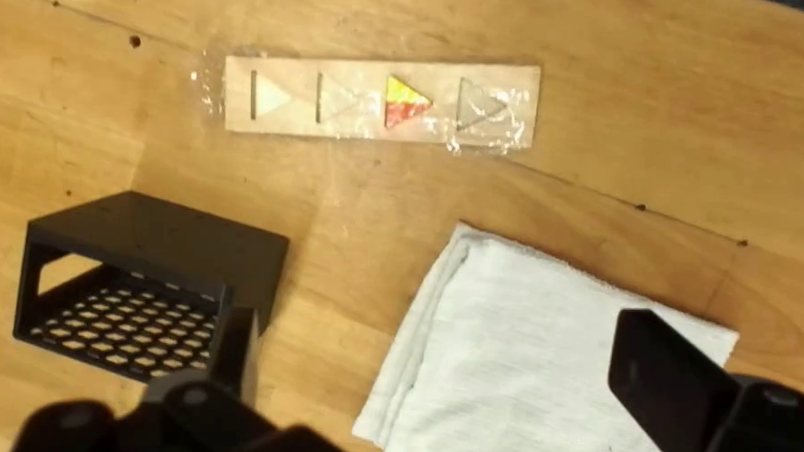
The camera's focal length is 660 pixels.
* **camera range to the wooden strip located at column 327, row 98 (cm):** 47
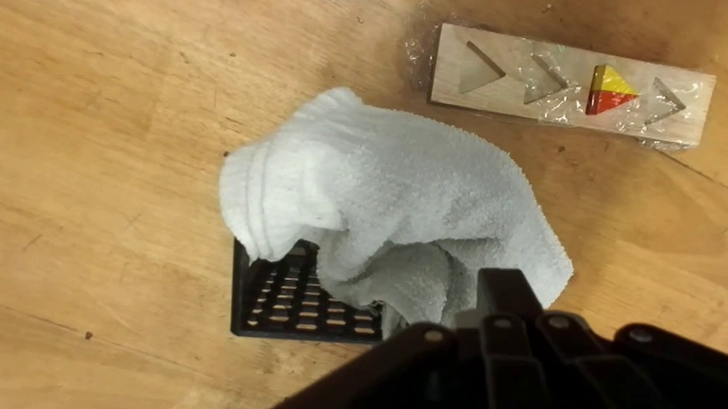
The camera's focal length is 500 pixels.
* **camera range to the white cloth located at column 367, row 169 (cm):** 20
